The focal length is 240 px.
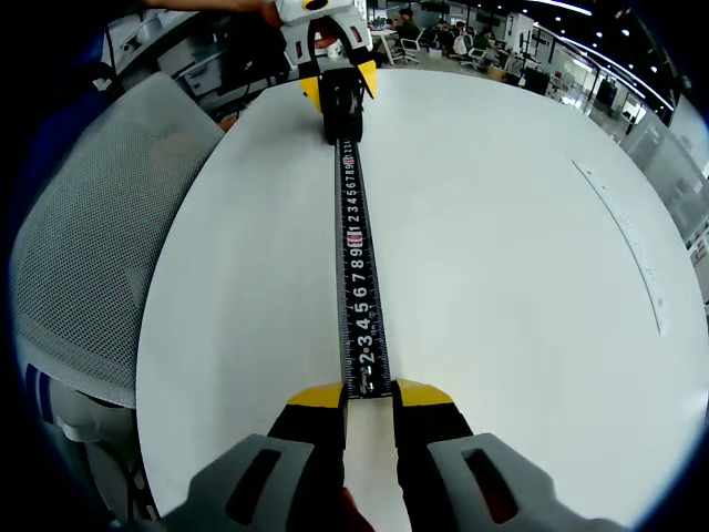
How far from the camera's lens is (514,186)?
0.206 m

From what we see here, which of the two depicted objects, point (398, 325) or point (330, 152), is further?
point (330, 152)

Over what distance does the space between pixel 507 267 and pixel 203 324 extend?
0.246 metres

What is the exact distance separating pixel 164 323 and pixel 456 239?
26.6 centimetres

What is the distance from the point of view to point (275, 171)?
232mm

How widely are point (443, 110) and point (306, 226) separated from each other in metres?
0.301

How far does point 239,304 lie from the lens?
159 mm

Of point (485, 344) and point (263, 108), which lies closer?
point (485, 344)

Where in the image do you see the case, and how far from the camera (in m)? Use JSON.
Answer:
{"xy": [341, 111], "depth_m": 0.208}

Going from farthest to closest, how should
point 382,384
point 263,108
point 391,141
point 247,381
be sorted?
point 263,108
point 391,141
point 247,381
point 382,384

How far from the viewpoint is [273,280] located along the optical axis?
0.548ft

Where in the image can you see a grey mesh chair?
(101, 255)

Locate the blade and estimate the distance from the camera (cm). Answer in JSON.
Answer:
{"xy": [355, 255], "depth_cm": 15.7}

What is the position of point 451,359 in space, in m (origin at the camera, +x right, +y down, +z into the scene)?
(0.055, 0.055, 0.134)

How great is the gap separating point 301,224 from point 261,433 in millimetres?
164

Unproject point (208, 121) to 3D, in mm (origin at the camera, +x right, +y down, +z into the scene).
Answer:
(-274, -265, 283)

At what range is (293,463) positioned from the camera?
0.047 metres

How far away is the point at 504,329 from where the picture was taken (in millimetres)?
140

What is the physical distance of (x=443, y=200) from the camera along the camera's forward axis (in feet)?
0.644

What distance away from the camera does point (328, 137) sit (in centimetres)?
24.2
